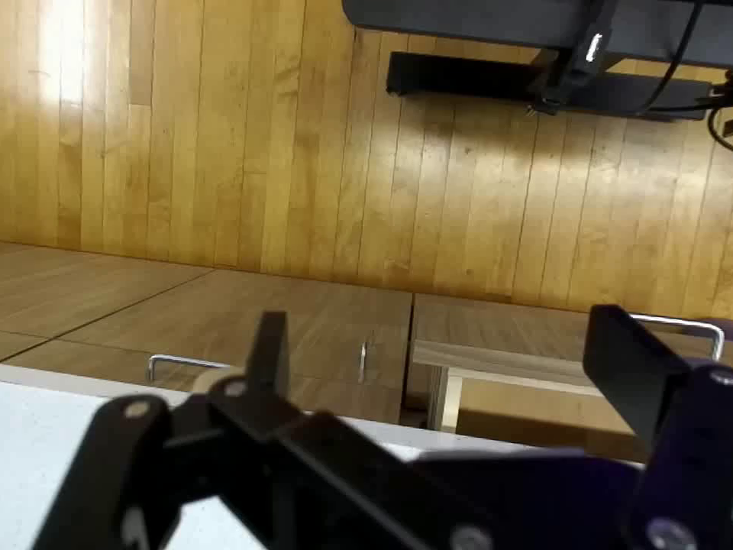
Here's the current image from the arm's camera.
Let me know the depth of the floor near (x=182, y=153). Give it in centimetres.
129.0 centimetres.
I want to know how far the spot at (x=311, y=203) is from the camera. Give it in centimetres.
125.8 centimetres.
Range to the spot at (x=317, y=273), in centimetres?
126.8 centimetres.
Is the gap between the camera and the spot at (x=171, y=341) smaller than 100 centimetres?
Yep.
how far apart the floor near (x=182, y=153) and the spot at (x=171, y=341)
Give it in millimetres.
680 millimetres.
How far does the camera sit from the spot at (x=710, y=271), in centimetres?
118.5 centimetres.
